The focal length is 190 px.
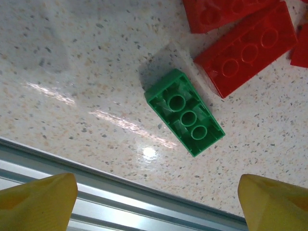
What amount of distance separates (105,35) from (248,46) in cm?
9.8

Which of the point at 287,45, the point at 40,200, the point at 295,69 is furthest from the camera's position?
the point at 295,69

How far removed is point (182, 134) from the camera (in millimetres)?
144

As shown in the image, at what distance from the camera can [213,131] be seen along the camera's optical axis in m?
0.151

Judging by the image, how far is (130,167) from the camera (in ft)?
0.562

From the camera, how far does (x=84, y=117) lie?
14.6cm

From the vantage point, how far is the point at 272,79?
0.530 feet

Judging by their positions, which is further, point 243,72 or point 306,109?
point 306,109

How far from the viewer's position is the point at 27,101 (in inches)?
5.29

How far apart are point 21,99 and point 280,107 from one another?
21.9 cm

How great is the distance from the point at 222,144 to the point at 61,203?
145 millimetres

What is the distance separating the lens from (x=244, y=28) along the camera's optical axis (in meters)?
0.125

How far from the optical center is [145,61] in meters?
0.138

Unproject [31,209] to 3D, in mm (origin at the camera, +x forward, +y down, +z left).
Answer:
(62, 32, 41)

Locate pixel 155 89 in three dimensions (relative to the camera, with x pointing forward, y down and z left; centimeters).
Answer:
(13.3, -1.8, -0.1)

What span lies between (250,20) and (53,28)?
5.16 inches

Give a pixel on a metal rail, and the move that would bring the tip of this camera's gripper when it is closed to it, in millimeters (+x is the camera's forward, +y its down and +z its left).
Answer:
[120,202], offset (93, 53, 35)

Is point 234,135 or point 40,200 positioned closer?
point 40,200
